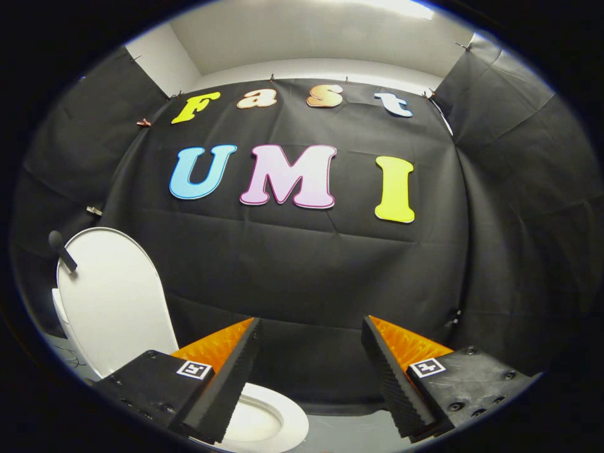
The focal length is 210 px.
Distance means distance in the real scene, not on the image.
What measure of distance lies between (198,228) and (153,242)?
273 millimetres

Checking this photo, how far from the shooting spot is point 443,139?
814mm

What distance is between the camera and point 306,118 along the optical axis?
88.1 centimetres

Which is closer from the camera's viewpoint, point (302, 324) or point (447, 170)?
point (302, 324)

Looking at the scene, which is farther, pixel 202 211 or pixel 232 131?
pixel 232 131

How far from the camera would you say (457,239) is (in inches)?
25.76

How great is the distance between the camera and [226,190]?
31.04 inches

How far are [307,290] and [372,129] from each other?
850 millimetres

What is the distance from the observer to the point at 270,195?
758 mm

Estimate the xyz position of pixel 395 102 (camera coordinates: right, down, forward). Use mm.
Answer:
(535, -852, 916)

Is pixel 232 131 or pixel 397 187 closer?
pixel 397 187

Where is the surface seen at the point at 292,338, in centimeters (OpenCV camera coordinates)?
(-3.6, 43.1, 59.7)

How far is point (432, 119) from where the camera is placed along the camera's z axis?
868 millimetres

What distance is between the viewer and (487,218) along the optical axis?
59.3 cm

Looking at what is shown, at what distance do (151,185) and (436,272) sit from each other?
54.38 inches

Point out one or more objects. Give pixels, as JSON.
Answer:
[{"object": "toilet lid", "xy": [114, 302]}, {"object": "open toilet seat", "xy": [277, 421]}]

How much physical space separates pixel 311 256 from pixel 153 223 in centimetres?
75.4

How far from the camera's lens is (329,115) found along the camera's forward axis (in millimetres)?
882
